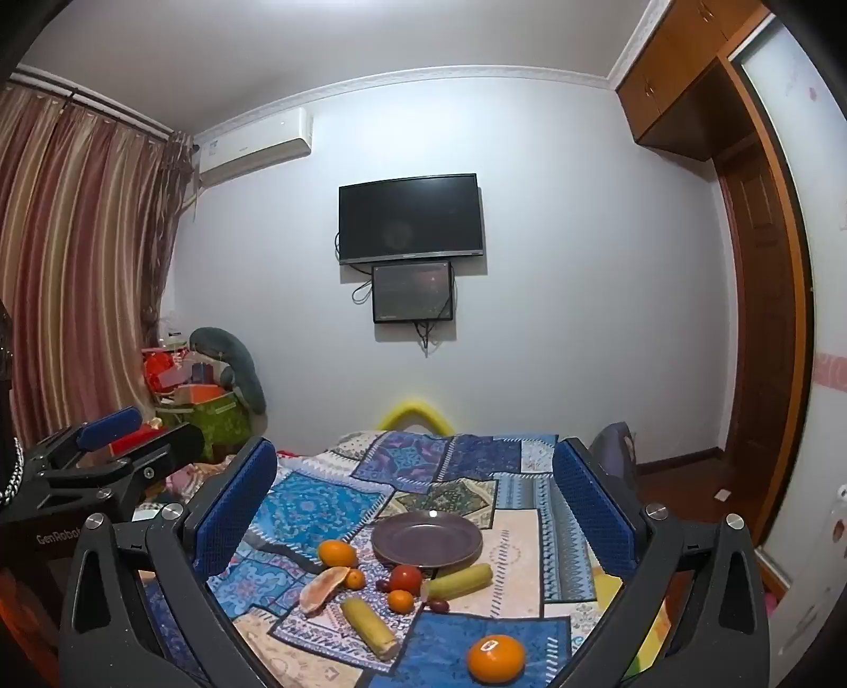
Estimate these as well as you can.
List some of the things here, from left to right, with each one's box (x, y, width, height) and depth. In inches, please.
1. grey plush toy: [189, 327, 77, 88], 63.4 in
2. white air conditioner: [200, 108, 112, 79], 58.6 in
3. peeled pomelo segment: [299, 567, 51, 47], 14.1 in
4. orange fruit: [318, 540, 40, 28], 16.8 in
5. black wall-mounted television: [338, 174, 146, 90], 58.8 in
6. orange fruit: [345, 569, 21, 21], 15.6 in
7. purple plate: [372, 511, 111, 57], 20.5 in
8. orange fruit: [387, 590, 28, 24], 13.5 in
9. red tomato: [389, 565, 34, 31], 15.0 in
10. dark red grape: [428, 599, 21, 15], 13.6 in

